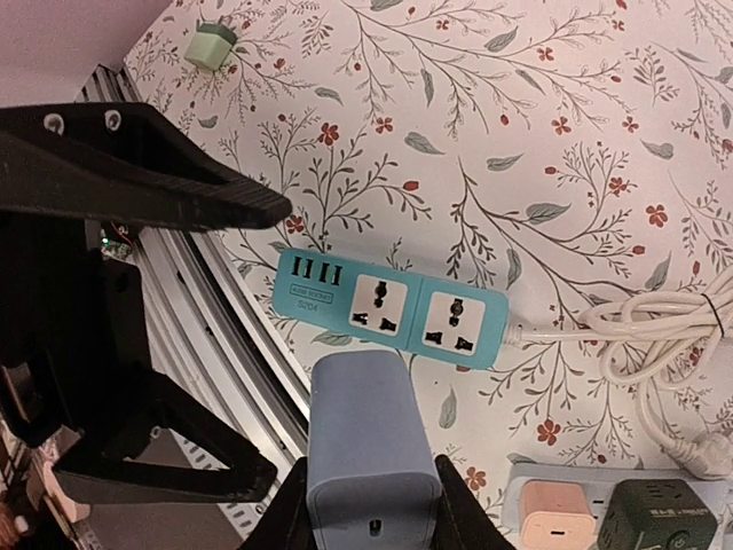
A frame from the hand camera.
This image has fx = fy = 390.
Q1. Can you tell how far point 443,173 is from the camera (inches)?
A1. 10.6 in.

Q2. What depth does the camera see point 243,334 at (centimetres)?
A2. 31.8 cm.

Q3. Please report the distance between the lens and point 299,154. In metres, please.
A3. 0.307 m.

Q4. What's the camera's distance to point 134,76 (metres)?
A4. 0.395 m.

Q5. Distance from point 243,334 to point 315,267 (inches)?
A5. 4.1 in.

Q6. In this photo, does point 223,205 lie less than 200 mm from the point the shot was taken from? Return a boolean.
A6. True

